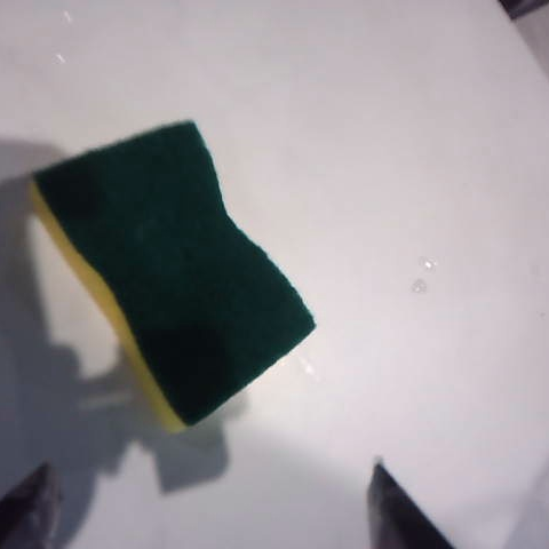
Q1. What distance along the pointing axis separates the jaws from the sponge at x=178, y=268, in cm? Leave out the unit.
A1. 11

Q2. Which way is the sponge at x=178, y=268 from the gripper, left or right?
A2. left

